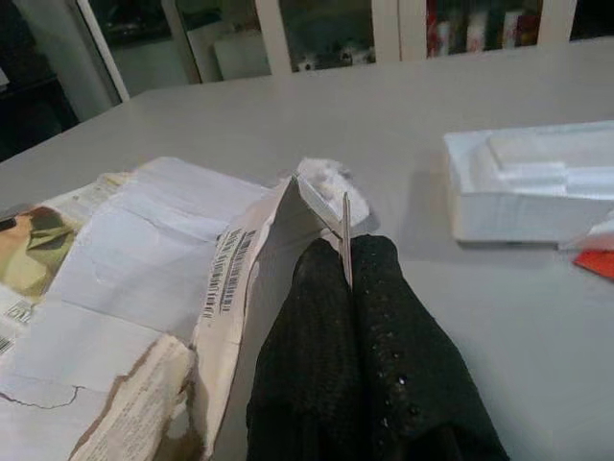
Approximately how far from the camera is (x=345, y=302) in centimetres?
7.0

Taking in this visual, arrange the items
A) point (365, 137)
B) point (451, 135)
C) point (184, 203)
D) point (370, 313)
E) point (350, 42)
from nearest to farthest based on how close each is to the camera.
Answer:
point (370, 313), point (184, 203), point (451, 135), point (365, 137), point (350, 42)

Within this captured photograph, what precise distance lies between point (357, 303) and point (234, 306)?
0.037 meters

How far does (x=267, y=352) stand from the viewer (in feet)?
0.208

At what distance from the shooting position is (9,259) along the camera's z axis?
184 millimetres

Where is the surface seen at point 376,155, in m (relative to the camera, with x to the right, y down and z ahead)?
(0.059, -0.066, 0.337)

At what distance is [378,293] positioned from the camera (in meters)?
0.070

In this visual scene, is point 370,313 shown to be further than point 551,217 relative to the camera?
No

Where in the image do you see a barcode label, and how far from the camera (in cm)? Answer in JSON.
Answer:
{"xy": [228, 270], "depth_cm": 10.8}

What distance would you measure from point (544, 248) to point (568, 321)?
51 millimetres

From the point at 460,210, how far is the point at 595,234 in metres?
0.062

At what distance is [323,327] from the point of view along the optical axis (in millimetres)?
63

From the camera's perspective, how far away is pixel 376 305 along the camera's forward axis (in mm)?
67

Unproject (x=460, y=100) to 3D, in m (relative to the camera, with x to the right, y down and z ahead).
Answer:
(0.166, -0.143, 0.420)

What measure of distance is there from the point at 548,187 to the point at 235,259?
171 millimetres

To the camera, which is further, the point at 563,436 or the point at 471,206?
the point at 471,206

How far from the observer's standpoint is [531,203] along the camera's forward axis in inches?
7.45

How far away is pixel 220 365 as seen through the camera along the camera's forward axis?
0.085 meters
